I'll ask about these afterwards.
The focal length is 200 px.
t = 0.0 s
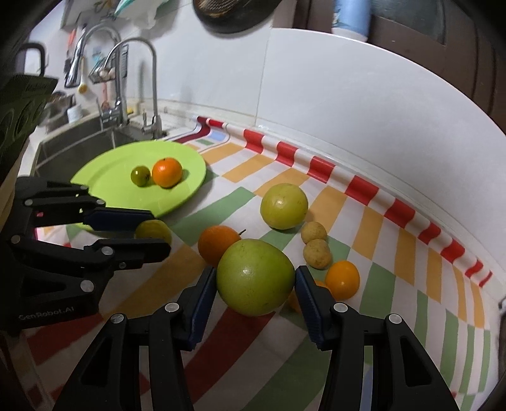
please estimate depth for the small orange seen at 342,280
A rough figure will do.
About 15 cm
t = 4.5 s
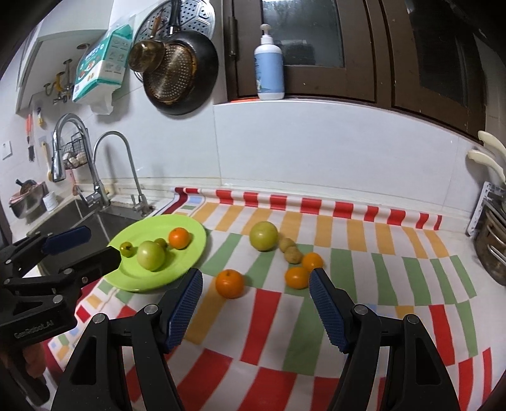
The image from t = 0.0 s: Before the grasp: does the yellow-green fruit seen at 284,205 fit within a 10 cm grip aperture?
Yes
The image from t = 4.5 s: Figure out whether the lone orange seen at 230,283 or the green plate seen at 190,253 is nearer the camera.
The lone orange
